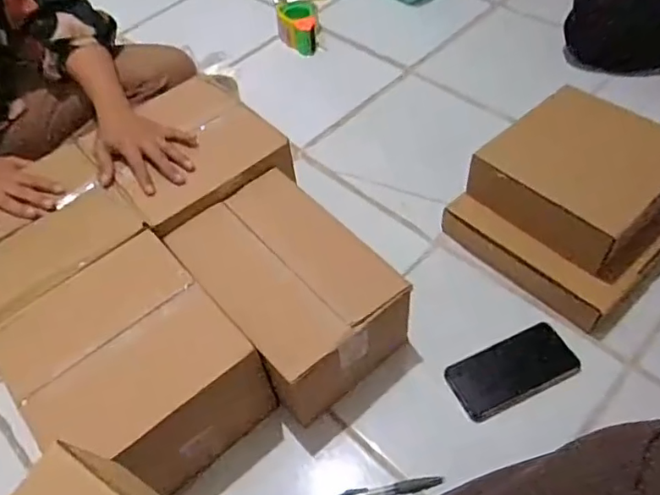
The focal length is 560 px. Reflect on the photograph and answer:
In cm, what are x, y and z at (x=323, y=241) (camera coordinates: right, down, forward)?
(-0.8, -0.7, 70.1)

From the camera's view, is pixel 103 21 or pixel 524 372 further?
pixel 103 21

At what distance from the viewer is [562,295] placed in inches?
29.77

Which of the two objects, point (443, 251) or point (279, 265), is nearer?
point (279, 265)

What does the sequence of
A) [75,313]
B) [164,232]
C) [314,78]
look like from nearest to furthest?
[75,313], [164,232], [314,78]

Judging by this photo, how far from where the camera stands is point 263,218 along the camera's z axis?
0.732 meters

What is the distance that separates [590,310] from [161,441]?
553 millimetres

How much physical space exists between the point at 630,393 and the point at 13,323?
0.737 metres

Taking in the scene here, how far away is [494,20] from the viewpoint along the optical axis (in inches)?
48.38

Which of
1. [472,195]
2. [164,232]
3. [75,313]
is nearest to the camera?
[75,313]

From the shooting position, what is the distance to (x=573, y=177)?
2.245 ft

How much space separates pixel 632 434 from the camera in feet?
1.683

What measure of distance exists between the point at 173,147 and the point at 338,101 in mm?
507

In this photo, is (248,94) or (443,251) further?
(248,94)

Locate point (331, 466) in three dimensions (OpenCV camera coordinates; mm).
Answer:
(1, 266, 676)

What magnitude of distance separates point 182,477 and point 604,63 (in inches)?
42.28

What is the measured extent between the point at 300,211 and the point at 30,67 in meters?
0.536

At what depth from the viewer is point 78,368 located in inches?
24.12

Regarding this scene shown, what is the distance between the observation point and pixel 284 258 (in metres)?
0.700

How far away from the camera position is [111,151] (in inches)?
30.45

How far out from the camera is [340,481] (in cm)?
66.3

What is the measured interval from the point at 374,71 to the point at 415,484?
2.666 ft

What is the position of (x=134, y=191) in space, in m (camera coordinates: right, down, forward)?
(-0.261, -0.075, 0.749)
